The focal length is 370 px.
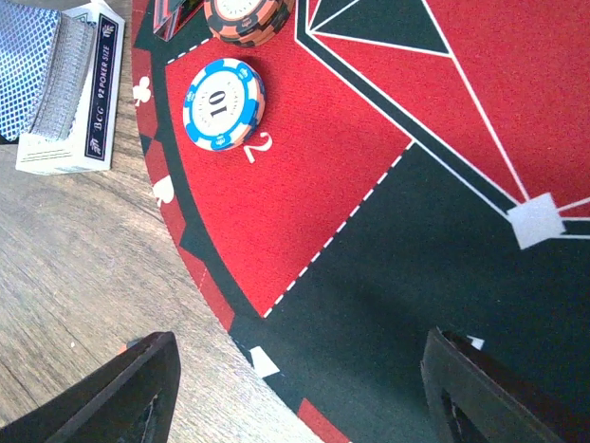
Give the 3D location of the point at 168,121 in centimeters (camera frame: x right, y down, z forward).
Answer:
(-6.4, -5.0, 18.6)

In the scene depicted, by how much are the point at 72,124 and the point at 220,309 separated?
0.131 meters

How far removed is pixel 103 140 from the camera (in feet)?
0.659

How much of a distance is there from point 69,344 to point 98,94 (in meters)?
0.143

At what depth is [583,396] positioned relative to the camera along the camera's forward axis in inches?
3.91

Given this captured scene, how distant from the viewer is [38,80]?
18.4cm

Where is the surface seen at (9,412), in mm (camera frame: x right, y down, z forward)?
(-181, 121, 234)

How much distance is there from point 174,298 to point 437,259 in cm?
12.1

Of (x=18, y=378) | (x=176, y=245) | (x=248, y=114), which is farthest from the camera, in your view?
(x=18, y=378)

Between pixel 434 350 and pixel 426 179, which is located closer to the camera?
pixel 434 350

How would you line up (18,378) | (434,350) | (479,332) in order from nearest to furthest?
(434,350), (479,332), (18,378)

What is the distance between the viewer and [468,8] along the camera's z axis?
4.84 inches

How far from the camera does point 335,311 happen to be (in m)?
0.135

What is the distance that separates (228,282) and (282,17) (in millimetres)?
114

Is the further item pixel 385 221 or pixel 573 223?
pixel 385 221

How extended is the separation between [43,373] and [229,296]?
0.152 m

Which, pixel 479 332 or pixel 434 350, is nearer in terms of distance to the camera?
pixel 434 350

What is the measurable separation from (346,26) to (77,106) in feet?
0.488

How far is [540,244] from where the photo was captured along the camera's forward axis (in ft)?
0.352

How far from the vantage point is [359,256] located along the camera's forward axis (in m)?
0.133

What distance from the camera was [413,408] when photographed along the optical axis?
11.9 cm

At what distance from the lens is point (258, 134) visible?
0.521 ft

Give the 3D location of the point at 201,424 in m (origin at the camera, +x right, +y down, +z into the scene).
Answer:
(-0.041, 0.089, 0.162)
